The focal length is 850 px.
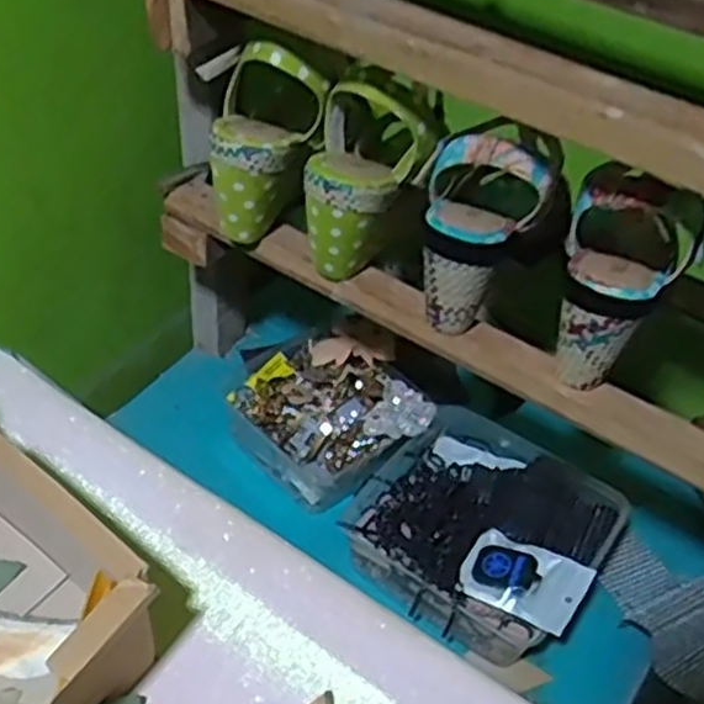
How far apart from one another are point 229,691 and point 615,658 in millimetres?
349

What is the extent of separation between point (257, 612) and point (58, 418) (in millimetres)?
233

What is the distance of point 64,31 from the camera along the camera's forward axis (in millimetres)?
674

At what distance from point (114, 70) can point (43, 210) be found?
126mm

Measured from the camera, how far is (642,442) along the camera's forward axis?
0.591 meters

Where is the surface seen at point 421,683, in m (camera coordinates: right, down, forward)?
(0.047, 0.222, 0.550)

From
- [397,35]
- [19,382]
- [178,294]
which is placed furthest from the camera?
[178,294]

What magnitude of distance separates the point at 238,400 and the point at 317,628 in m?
0.292

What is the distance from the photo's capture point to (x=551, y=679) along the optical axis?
0.683 meters

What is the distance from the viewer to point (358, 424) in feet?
2.609

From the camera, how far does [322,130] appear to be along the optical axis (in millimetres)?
666

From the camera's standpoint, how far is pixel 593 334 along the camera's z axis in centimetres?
57.2

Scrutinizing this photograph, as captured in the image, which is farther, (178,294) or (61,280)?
(178,294)

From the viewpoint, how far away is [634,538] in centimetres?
80.7

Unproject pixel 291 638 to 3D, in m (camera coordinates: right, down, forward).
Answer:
(-0.042, 0.200, 0.571)

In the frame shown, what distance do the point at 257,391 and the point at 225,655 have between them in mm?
310

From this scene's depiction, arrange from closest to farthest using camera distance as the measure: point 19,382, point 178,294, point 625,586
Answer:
point 19,382, point 625,586, point 178,294

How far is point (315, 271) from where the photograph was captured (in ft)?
2.230

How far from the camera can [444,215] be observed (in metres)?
0.588

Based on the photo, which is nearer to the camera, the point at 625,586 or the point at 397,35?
the point at 397,35

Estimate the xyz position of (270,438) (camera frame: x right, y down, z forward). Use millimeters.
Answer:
(-77, 82, 791)

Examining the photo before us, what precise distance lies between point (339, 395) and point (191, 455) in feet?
0.523
